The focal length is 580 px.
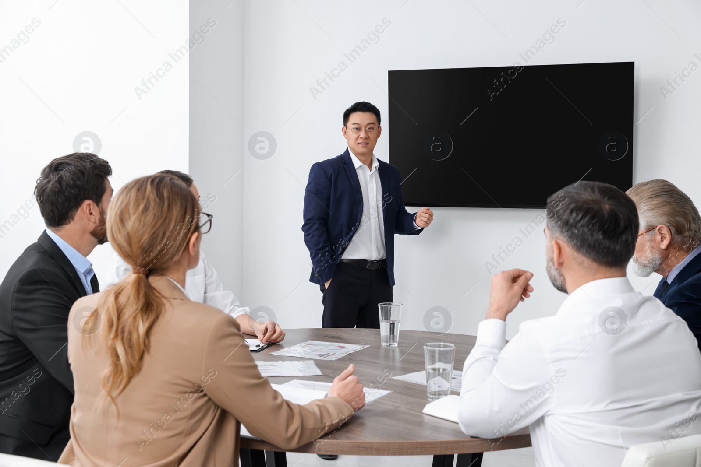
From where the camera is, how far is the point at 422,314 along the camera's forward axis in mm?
4086

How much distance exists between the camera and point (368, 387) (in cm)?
165

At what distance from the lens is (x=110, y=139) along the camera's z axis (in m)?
3.93

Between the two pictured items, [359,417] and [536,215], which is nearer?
[359,417]

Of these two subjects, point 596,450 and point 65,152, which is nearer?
point 596,450

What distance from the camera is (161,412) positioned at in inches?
46.1

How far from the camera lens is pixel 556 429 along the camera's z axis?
123cm

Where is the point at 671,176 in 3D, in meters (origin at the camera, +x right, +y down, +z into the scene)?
(1.97, -0.35, 3.59)

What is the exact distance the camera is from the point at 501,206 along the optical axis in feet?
12.4

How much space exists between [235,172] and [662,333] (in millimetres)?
3530

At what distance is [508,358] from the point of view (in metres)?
1.25

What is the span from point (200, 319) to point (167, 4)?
3.21 m

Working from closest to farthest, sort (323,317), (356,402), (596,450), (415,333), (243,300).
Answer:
1. (596,450)
2. (356,402)
3. (415,333)
4. (323,317)
5. (243,300)

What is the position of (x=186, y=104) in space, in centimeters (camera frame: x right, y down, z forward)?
(-105, -83, 376)

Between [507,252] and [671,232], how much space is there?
199cm

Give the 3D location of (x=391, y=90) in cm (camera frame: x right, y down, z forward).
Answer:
(28, -96, 392)

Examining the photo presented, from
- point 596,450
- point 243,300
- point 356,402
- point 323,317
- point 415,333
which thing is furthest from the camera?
point 243,300

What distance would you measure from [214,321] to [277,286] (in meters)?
3.27

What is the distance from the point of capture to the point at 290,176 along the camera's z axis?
4.33 meters

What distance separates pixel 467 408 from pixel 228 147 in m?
3.32

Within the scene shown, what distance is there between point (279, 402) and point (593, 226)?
783 mm

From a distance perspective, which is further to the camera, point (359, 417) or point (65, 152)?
point (65, 152)

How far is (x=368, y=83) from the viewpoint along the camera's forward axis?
4.11 m
